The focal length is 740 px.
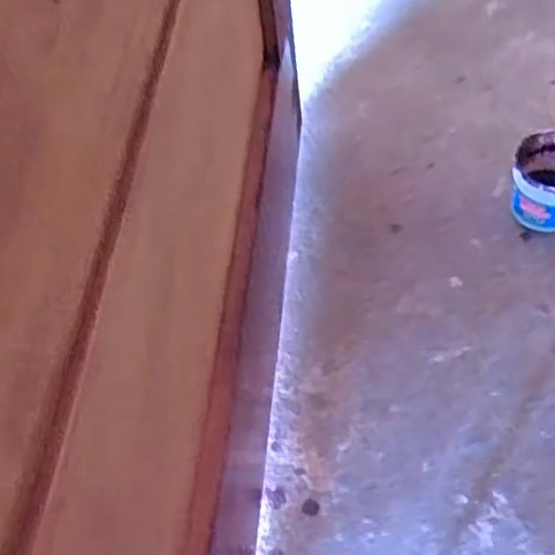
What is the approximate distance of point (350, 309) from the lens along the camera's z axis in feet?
2.555

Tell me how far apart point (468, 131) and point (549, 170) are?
5.31 inches

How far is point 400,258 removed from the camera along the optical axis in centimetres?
83.0

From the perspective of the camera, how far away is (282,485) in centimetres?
67.1

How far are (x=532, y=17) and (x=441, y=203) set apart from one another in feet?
1.277

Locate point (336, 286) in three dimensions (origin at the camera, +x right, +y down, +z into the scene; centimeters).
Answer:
(6.5, 1.0, 80.8)

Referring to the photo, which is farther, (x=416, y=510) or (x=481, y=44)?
(x=481, y=44)

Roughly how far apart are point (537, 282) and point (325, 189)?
0.894 feet

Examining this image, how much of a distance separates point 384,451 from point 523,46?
2.133ft

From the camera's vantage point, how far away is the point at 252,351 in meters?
0.743

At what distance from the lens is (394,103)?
98.0cm

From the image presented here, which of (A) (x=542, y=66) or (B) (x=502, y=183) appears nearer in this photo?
(B) (x=502, y=183)

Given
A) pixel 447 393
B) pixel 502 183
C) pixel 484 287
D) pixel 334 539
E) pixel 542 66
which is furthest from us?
pixel 542 66

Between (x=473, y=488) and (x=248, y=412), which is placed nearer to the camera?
(x=473, y=488)

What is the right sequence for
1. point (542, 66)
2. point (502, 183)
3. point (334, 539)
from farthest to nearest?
point (542, 66) > point (502, 183) > point (334, 539)

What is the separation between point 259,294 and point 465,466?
0.269 meters

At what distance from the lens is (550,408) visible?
68.9 cm

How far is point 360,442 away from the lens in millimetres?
688

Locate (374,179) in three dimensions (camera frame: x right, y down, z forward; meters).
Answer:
(0.119, -0.120, 0.906)

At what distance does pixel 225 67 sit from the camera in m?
0.595

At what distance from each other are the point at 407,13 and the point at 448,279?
0.503m

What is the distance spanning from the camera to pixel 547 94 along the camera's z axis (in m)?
0.992

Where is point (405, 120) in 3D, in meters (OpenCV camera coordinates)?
(0.166, -0.202, 0.960)
